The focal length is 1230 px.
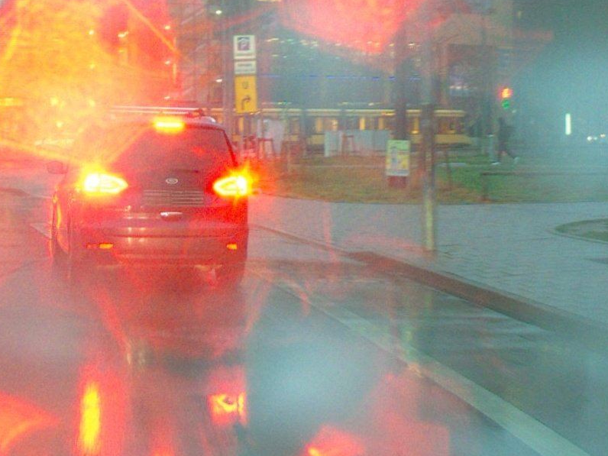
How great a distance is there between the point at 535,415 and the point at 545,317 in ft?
13.6

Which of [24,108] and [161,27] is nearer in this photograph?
[161,27]

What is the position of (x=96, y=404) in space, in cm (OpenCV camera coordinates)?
(-195, 157, 1166)

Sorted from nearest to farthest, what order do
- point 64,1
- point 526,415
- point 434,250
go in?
point 526,415 → point 434,250 → point 64,1

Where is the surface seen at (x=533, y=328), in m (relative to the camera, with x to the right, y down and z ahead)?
(1.97, 0.82, 10.77)

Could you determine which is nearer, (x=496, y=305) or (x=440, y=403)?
(x=440, y=403)

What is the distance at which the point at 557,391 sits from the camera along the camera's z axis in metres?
7.91

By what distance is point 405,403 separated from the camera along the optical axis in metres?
7.36

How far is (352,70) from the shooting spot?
100ft

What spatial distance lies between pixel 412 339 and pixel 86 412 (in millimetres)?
3531

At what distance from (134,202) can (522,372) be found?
4.73 metres

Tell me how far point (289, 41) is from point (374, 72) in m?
2.23

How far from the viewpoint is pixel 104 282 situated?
11759 millimetres

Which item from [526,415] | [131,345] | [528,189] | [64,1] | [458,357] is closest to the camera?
[526,415]

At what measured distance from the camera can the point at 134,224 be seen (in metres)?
11.8

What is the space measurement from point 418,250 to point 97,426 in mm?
5523

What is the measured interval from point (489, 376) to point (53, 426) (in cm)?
494

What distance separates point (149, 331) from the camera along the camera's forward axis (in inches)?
462

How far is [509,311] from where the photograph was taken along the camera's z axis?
11673 millimetres

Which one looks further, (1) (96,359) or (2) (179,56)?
(2) (179,56)

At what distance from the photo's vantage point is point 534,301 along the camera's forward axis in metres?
11.6

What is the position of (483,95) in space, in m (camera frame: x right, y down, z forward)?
(9.67, -6.82, 66.26)

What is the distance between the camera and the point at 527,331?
34.4 feet
